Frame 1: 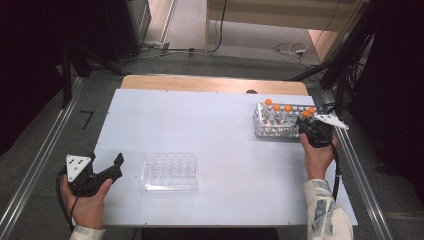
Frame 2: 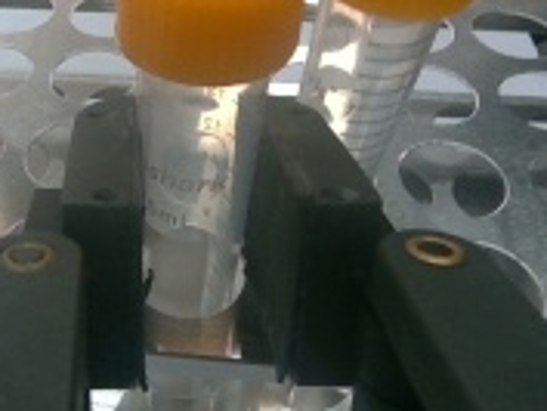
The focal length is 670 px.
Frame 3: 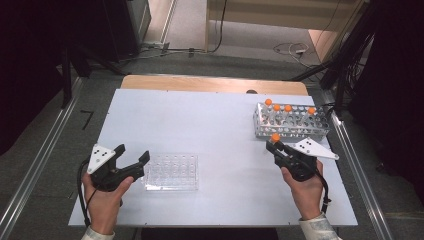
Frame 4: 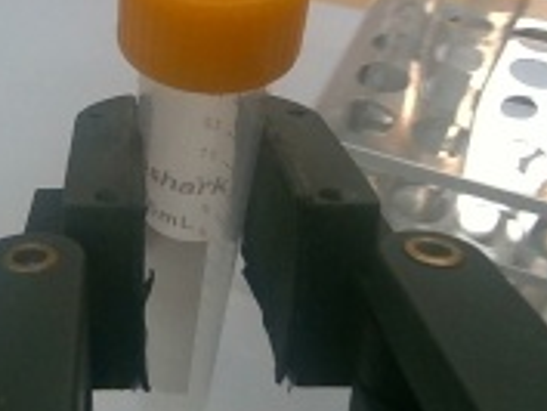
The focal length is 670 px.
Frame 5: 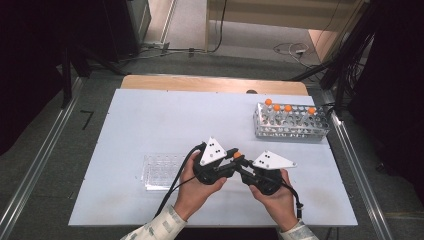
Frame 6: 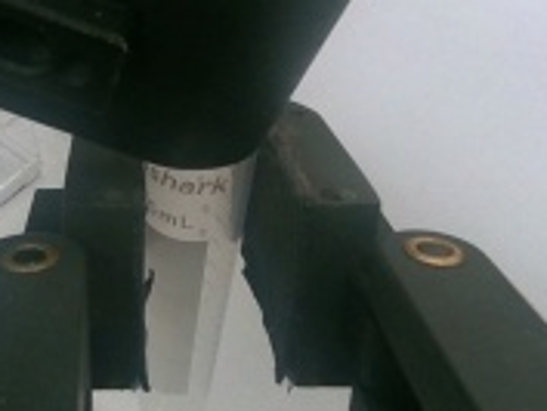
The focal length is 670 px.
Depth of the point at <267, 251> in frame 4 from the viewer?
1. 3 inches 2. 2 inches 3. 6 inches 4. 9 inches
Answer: 1
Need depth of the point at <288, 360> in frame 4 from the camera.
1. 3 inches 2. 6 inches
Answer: 1
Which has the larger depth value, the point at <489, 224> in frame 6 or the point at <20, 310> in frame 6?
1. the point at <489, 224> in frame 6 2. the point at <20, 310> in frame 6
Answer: 1
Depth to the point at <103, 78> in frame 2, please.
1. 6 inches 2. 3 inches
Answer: 1
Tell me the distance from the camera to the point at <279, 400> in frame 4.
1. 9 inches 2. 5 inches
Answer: 1
